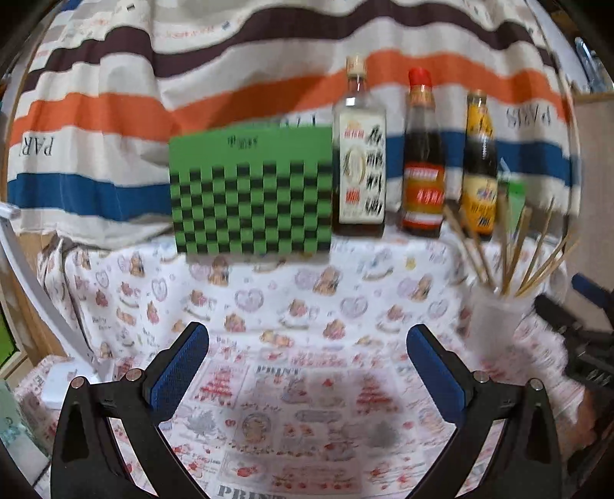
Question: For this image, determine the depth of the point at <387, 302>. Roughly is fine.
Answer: Roughly 29 centimeters.

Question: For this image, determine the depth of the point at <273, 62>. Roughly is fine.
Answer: Roughly 24 centimeters.

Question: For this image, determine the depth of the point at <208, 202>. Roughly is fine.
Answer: Roughly 22 centimeters.

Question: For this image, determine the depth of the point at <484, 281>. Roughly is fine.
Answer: Roughly 25 centimeters.

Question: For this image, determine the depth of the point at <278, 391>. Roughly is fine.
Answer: Roughly 23 centimeters.

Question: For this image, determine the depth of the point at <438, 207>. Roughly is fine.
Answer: Roughly 28 centimeters.

